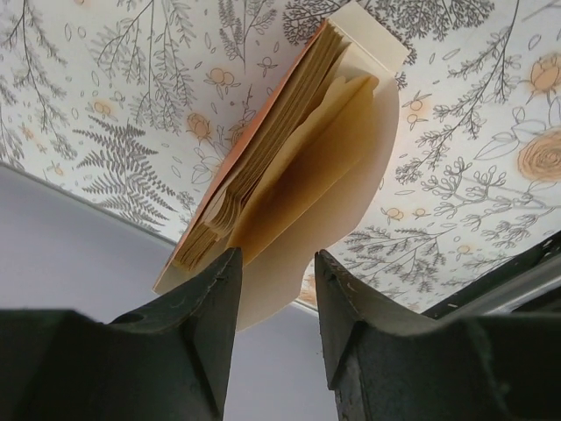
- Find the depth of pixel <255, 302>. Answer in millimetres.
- about 184 millimetres
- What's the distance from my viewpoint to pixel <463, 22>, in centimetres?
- about 17.7 centimetres
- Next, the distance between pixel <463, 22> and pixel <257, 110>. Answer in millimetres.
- about 131 millimetres
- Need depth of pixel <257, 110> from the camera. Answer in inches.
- about 9.4 inches
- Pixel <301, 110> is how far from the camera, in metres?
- about 0.162 metres
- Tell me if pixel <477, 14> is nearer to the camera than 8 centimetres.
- no
